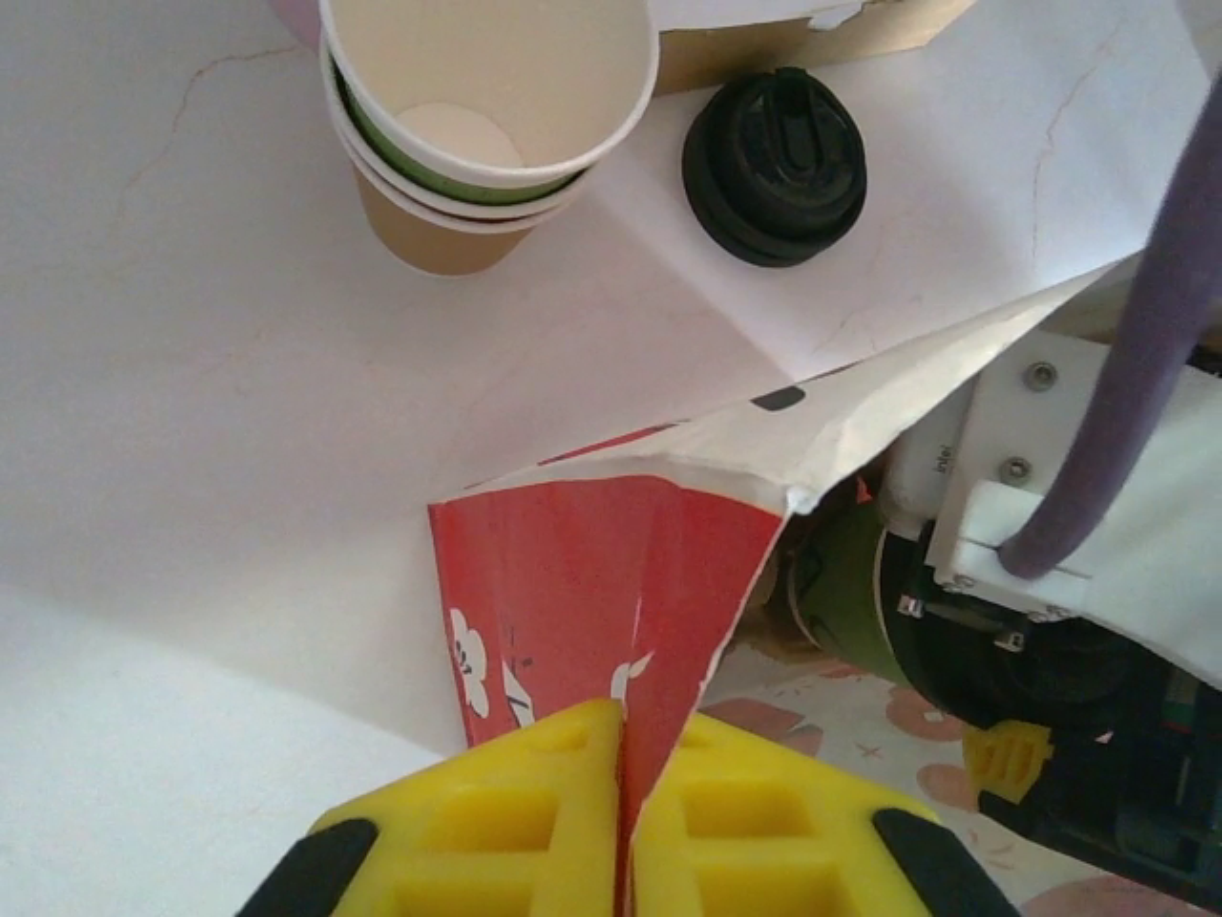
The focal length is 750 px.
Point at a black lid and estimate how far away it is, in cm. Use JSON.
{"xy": [774, 151], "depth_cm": 33.4}
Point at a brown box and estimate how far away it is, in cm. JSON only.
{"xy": [697, 56], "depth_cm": 32.3}
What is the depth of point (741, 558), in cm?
6.0
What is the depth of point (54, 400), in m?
0.266
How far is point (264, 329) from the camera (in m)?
0.290
